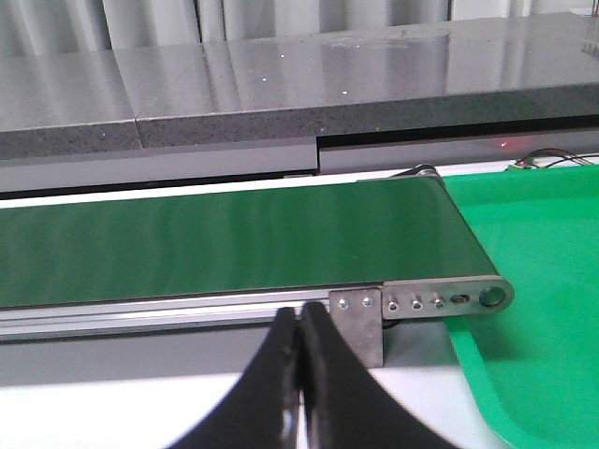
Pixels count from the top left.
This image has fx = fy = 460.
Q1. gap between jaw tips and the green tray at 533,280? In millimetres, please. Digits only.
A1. 333

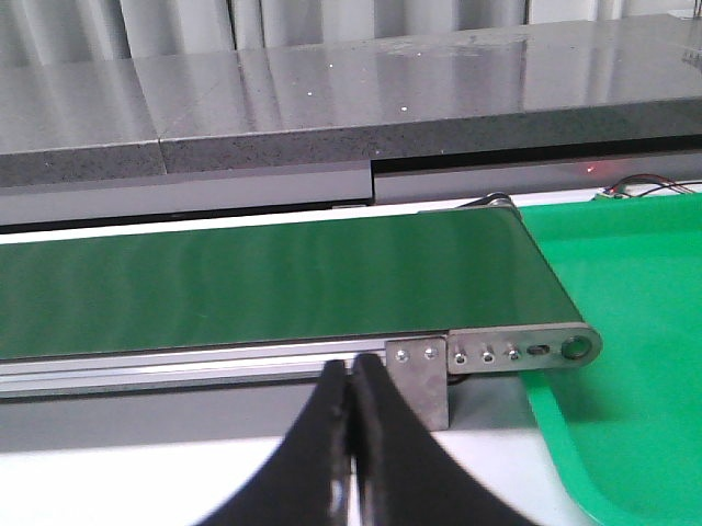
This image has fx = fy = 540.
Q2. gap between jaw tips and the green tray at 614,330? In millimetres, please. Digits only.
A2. 328

